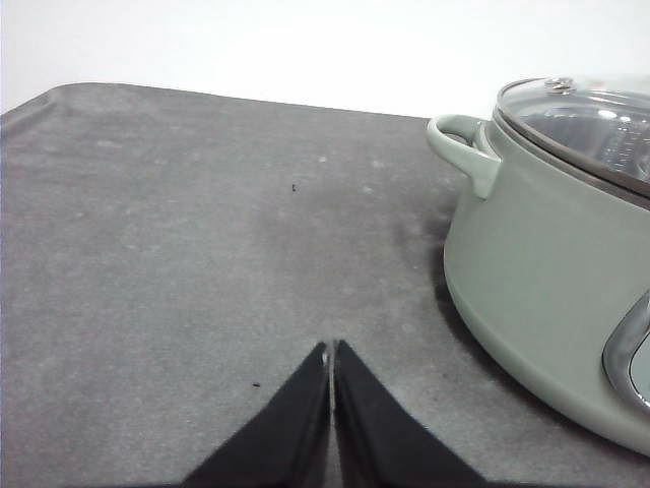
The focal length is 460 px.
what is distance of the steamer at (538, 273) to the camera
I need it in centimeters. Reply in plain English.
The depth is 22.9 cm.
How far is the steamer at (538, 273) away from point (329, 38), in centimeters? Reply in plain English.
Roughly 54.2 cm in a straight line.
Which is closer: point (389, 301), point (35, 334)? Reply in plain English.
I'd say point (35, 334).
